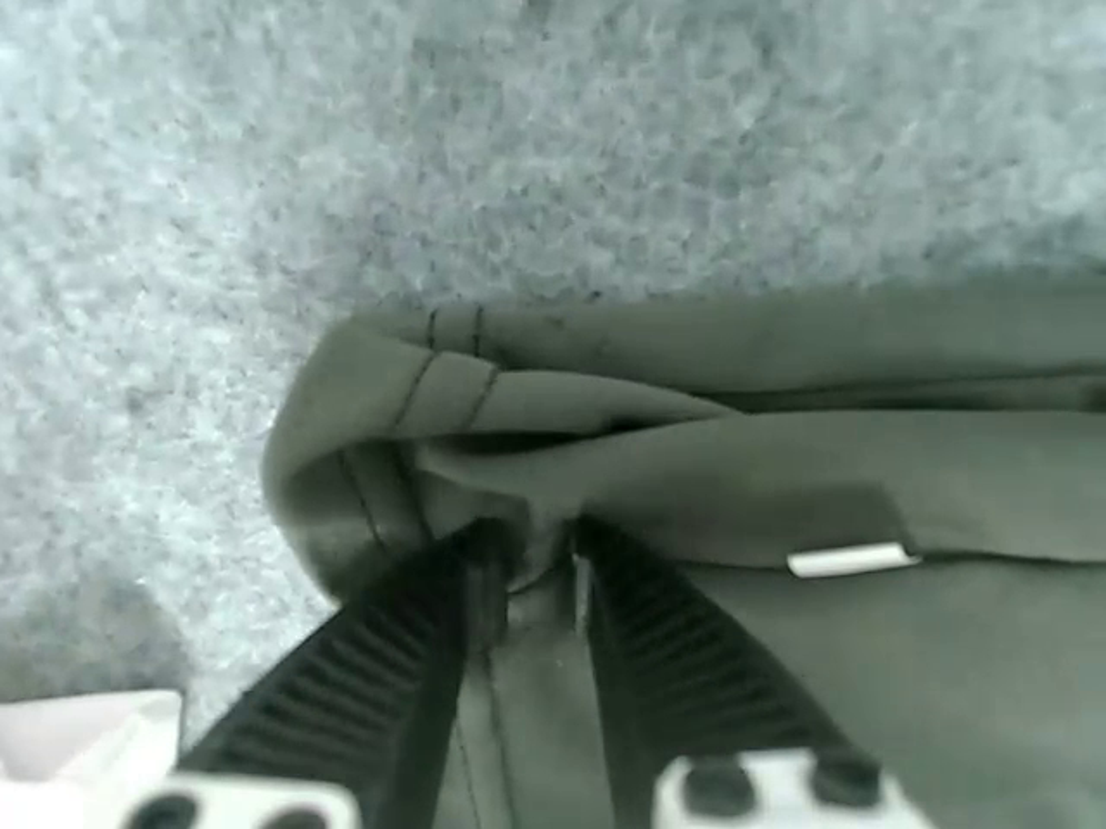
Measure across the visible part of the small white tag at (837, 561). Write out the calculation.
Real size ≈ 1.8 cm
Endpoints: (789, 567), (907, 554)
Apparent size = √((907 − 789)² + (567 − 554)²) = 119 px
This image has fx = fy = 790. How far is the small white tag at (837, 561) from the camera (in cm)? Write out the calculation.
Depth = focal length × real size / apparent size = 790 × 1.8 / 119 = 11.9 cm
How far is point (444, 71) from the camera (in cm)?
11.1
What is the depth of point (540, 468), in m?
0.120
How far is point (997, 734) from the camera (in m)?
0.132
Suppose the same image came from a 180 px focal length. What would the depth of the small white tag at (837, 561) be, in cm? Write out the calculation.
Depth = focal length × real size / apparent size = 180 × 1.8 / 119 = 2.7 cm
